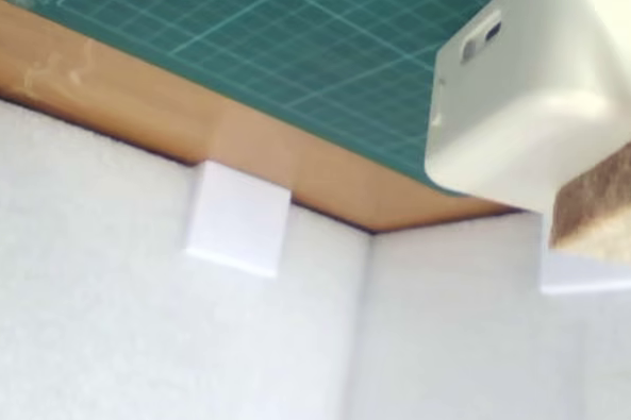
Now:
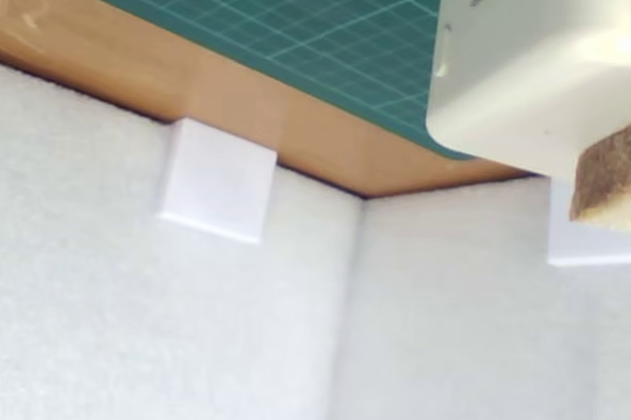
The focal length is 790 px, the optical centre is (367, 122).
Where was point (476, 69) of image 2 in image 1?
[465, 119]
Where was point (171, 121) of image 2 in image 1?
[195, 164]
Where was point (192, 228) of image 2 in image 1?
[214, 263]
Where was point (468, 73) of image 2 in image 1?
[459, 123]
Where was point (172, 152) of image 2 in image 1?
[196, 192]
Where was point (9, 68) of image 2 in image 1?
[52, 119]
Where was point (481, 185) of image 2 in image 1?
[478, 220]
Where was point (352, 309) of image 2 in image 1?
[362, 339]
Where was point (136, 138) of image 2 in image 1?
[164, 180]
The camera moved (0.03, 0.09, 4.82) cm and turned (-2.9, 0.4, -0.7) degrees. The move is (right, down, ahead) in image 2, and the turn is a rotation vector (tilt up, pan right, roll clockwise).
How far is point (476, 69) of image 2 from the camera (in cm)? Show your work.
In image 1: (465, 119)
Lens distortion: small
Without the rotation = (465, 119) rotated by (2.9, -0.4, 0.7) degrees = (460, 80)
Shift in x = 460 - 476 = -16 px
Pixels from centre = 460 - 367 = 93 px
Depth = (focal length * move right - pixels from centre * move ahead) / shift = (790 * 0.03 - 93 * 4.82) / (-16) = (23.7 - 448.26) / (-16) = -424.56 / (-16) = 26.5 cm
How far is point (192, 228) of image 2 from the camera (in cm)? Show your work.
In image 1: (214, 263)
Lens distortion: small
Without the rotation = (214, 263) rotated by (2.9, -0.4, 0.7) degrees = (208, 220)
Shift in x = 208 - 192 = 16 px
Pixels from centre = 208 - 367 = -159 px
Depth = (focal length * move right - pixels from centre * move ahead) / shift = (790 * 0.03 - (-159) * 4.82) / 16 = (23.7 - (-766.38)) / 16 = 790.08 / 16 = 49.4 cm
